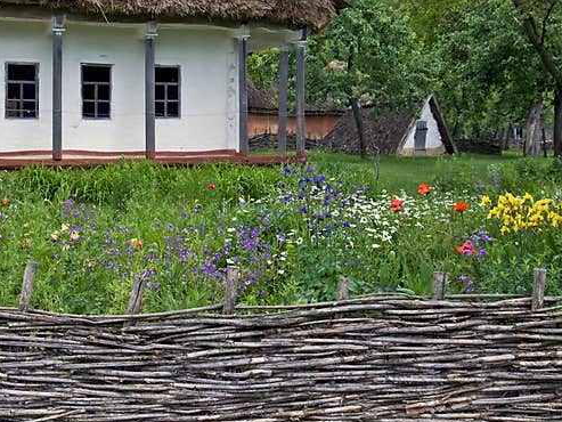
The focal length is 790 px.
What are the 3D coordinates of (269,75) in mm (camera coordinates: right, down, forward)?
(-464, -5460, 31690)

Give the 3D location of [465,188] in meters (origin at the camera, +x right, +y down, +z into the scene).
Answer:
(2.38, -0.29, 10.41)

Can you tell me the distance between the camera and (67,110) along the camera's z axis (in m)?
13.9

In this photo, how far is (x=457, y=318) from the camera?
3834 millimetres

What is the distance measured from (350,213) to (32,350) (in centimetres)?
301

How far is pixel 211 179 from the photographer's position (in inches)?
410

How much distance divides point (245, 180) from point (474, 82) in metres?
21.5

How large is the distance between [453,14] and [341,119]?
666 cm

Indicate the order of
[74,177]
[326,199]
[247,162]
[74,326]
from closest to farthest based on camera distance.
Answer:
[74,326]
[326,199]
[74,177]
[247,162]

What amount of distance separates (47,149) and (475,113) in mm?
30047

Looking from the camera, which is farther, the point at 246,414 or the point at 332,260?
the point at 332,260

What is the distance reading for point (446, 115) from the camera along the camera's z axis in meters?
47.0

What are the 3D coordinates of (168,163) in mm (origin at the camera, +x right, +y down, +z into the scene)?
(-1965, -823, 13604)

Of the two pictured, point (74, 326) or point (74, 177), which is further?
point (74, 177)

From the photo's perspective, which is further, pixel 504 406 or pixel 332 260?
pixel 332 260

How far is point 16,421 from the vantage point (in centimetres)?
377

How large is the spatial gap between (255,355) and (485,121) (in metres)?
49.5

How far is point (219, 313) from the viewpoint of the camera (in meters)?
3.81

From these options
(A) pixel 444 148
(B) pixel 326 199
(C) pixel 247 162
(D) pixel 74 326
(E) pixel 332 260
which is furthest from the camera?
(A) pixel 444 148

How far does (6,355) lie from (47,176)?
7341 millimetres

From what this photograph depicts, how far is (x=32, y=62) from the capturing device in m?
13.5

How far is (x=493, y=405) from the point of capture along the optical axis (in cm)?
394

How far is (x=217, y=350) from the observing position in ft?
12.2
